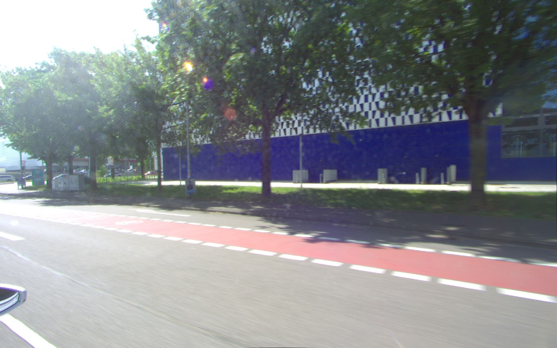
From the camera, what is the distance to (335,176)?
28197mm

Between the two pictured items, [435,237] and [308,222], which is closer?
[435,237]

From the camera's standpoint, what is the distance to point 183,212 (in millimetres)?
13020

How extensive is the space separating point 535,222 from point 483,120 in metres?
4.06

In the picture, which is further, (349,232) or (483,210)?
(483,210)

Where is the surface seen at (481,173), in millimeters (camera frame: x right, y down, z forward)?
(7652, -203, 10782)

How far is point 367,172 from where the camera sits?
27.0 m

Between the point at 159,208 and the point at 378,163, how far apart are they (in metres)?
19.6

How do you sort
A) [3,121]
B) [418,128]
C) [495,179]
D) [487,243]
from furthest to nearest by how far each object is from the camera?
[3,121], [418,128], [495,179], [487,243]

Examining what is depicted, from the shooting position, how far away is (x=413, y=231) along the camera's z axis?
832cm

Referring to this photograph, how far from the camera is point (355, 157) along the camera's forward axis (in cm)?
2756

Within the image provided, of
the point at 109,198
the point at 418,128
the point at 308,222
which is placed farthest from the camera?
the point at 418,128

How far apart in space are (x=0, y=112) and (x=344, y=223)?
1395 inches

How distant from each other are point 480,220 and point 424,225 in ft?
6.50

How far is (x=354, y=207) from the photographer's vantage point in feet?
42.5

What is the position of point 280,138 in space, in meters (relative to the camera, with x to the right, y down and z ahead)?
(0.22, -4.46, 32.07)

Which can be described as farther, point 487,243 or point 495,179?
point 495,179

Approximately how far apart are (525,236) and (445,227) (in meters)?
1.78

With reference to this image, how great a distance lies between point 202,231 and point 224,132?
33.9 feet

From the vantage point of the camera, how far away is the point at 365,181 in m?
27.0

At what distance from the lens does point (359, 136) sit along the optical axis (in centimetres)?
2728

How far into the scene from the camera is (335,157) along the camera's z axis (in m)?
28.7

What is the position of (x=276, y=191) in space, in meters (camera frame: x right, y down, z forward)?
(-0.15, 0.86, 21.05)
